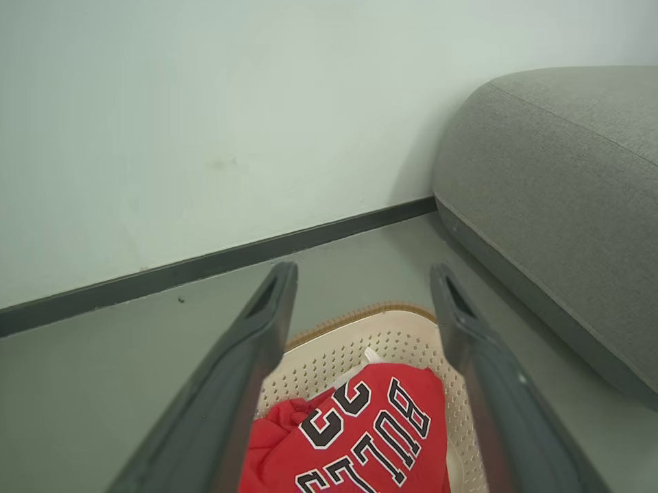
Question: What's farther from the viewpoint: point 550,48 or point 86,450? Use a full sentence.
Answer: Out of point 550,48 and point 86,450, the one further from the camera is point 550,48.

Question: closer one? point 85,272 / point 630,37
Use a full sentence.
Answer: For point 85,272 versus point 630,37, closer to the camera is point 85,272.

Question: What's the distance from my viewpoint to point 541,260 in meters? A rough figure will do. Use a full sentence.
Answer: In camera coordinates, point 541,260 has a depth of 0.44 m.

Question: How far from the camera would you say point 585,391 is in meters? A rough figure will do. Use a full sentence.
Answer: In this image, the depth of point 585,391 is roughly 0.44 m.

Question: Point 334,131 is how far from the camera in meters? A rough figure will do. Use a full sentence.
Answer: From the lens, point 334,131 is about 0.52 m away.

